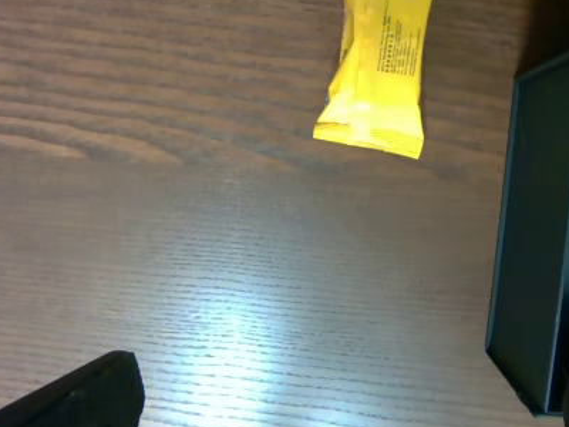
<question>Judge whether the spot at (497,150) lies more than 0.1 m away from the camera.</question>
<answer>yes</answer>
<question>How far does the spot at (161,158) lie from the point of view of this shot? Use metres. Tell me briefly.</question>
<answer>Looks like 0.305 m.</answer>
<question>More than 0.2 m between the camera and the spot at (346,305)?</question>
<answer>yes</answer>
<question>Please report the distance between the lens and the spot at (430,333). Use metres. Tell me briefly.</question>
<answer>Roughly 0.298 m.</answer>
<question>what depth is the spot at (313,180) at
Use metres. Answer in a sentence.</question>
<answer>It's about 0.295 m away.</answer>
<question>Need depth of the spot at (216,345) from the camera. Use metres. Tell me briefly.</question>
<answer>Roughly 0.316 m from the viewpoint.</answer>
<question>Estimate the distance between the camera and the spot at (394,252). Use metres. Answer in a sentence.</question>
<answer>It's 0.294 m away.</answer>
